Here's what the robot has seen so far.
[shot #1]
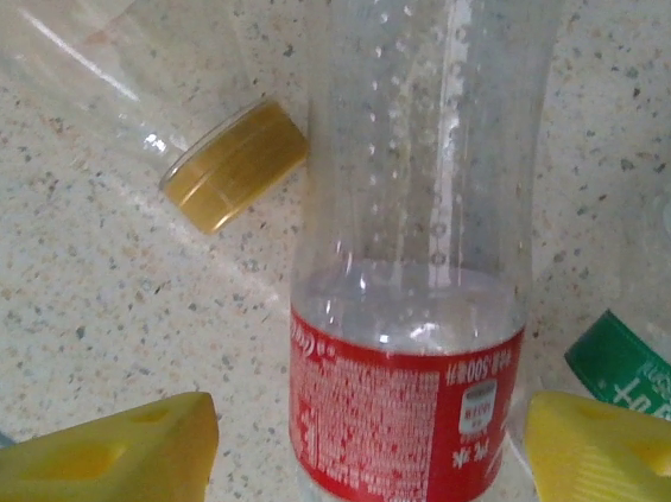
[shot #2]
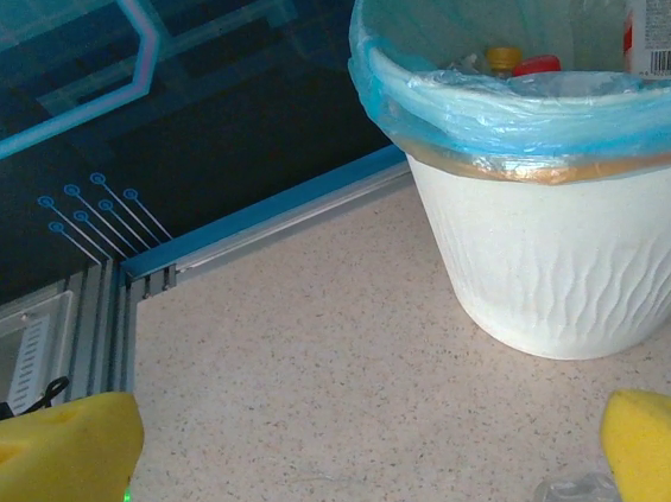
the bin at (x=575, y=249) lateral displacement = 0.12 metres right
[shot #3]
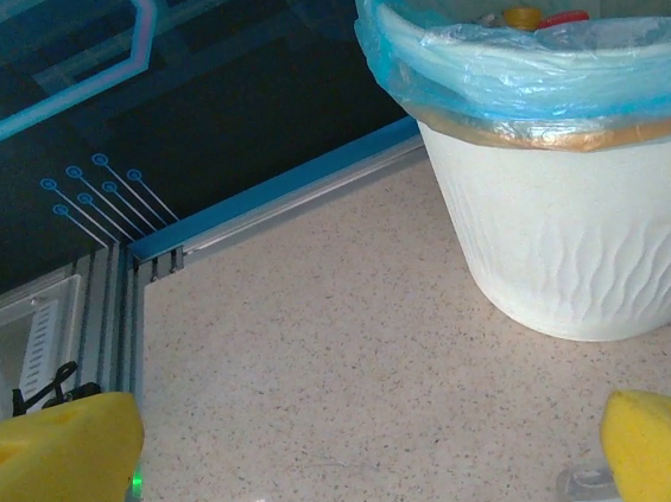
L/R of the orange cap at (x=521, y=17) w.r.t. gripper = Right
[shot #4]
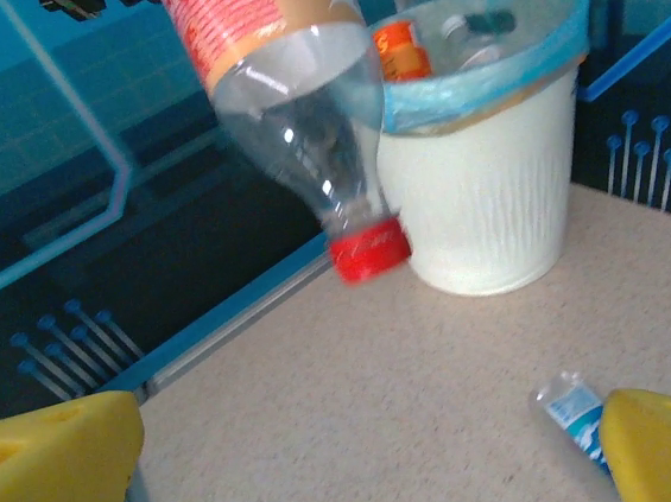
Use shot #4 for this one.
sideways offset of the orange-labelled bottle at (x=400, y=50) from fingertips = 0.03 metres right
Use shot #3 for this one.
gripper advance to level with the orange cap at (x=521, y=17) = 0.34 metres
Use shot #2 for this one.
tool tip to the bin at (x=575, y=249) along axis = 0.17 metres
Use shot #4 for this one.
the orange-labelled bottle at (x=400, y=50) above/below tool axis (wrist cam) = 0.04 metres up
